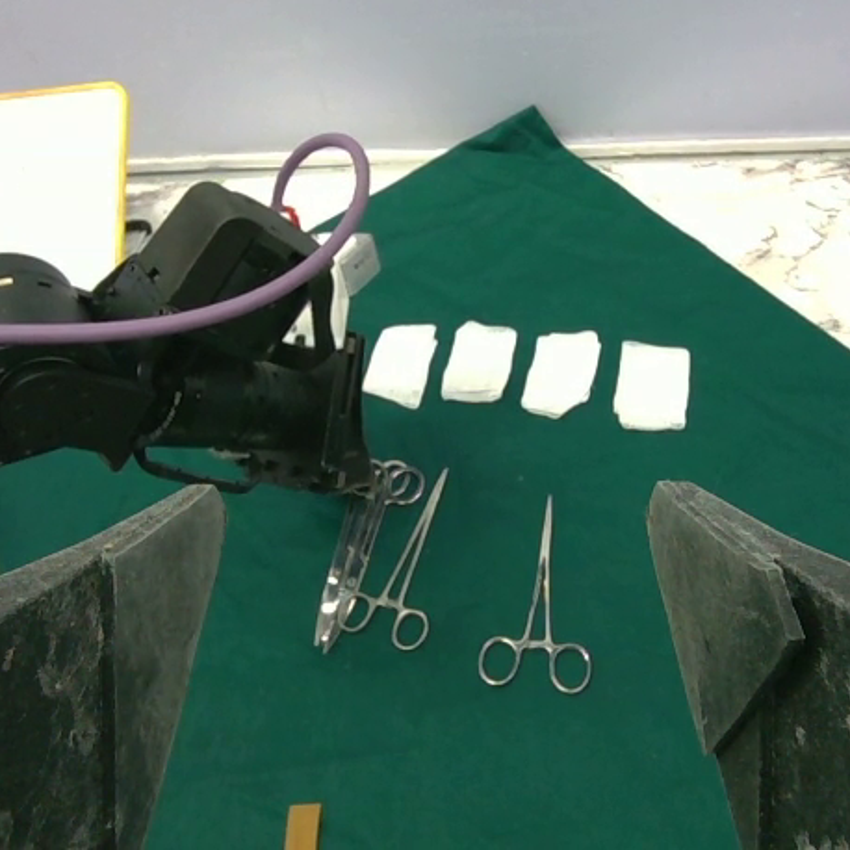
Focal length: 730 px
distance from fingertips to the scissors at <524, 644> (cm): 31
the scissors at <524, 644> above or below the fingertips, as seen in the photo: below
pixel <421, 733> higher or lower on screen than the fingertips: lower
